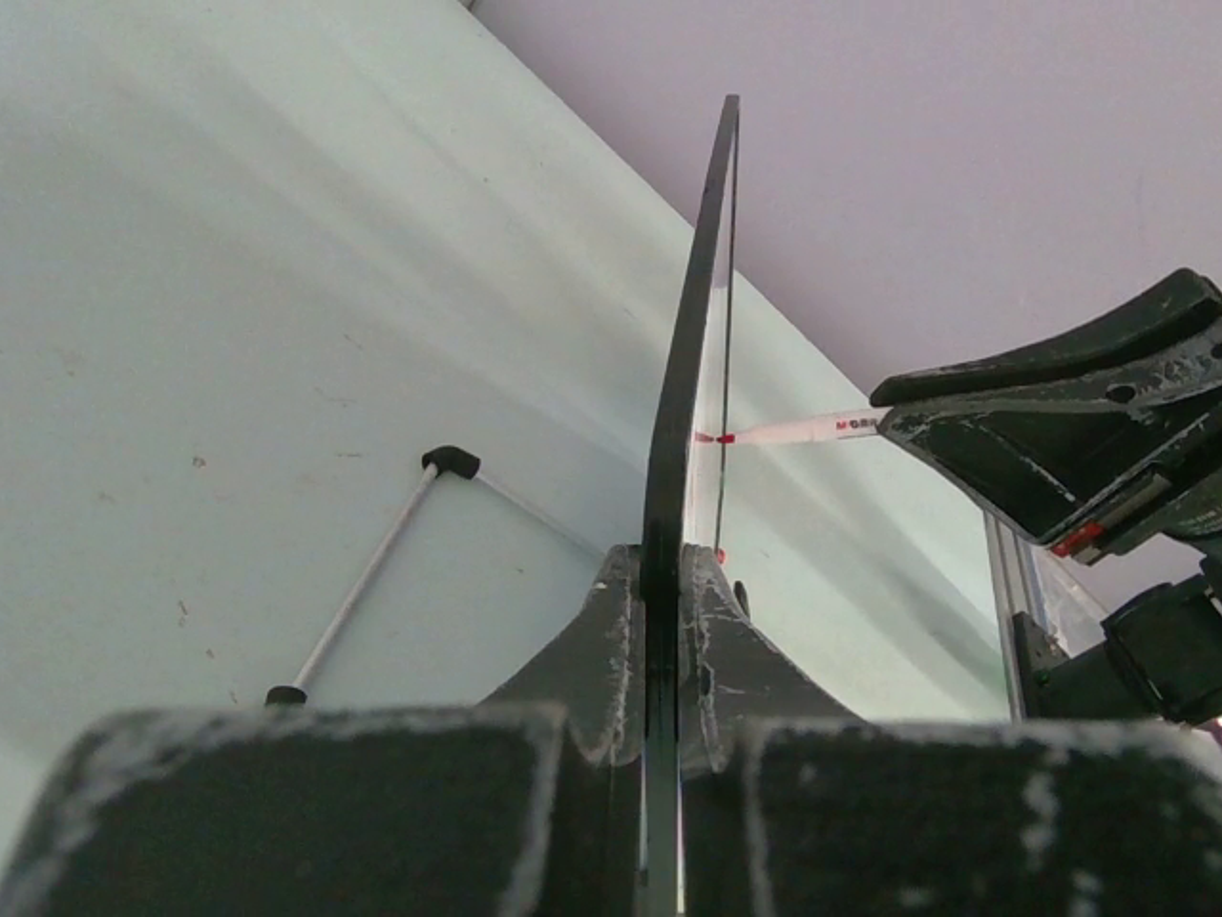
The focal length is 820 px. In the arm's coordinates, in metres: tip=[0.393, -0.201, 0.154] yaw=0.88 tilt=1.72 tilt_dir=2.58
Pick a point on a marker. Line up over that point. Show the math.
Marker: pixel (848, 425)
Where the gripper would land: (329, 871)
Gap right in the image ≈ 0.097 m
Gap up in the image ≈ 0.145 m
Image right, in the arm's axes = (cos(yaw), sin(yaw)) = (cos(0.88), sin(0.88)) = (0.637, 0.771)
Image up, in the arm's axes = (-sin(yaw), cos(yaw)) = (-0.771, 0.637)
Move = gap right * image right + gap up * image up = 0.097 * (0.637, 0.771) + 0.145 * (-0.771, 0.637) = (-0.050, 0.167) m
Goal = tip + move = (0.393, -0.201) + (-0.050, 0.167) = (0.343, -0.034) m
Distance to move = sqrt((-0.050)^2 + 0.167^2) = 0.174 m
Already lined up (within 0.02 m)? 0.174 >= 0.02, so no
